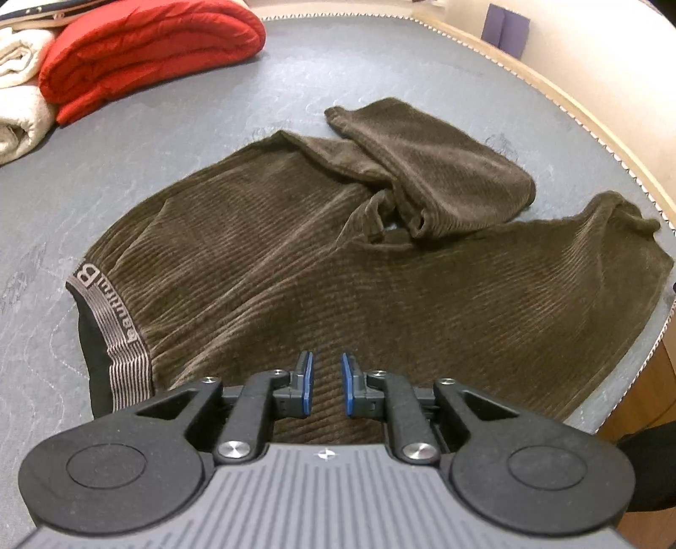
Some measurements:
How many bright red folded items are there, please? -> Just one.
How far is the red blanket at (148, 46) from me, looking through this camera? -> It's roughly 48.5 centimeters from the lens.
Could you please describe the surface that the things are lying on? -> They are lying on a flat grey surface with faint marks on it.
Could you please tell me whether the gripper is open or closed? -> The gripper is open, with a gap between its fingers.
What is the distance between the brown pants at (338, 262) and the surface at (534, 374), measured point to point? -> approx 22.8 centimeters
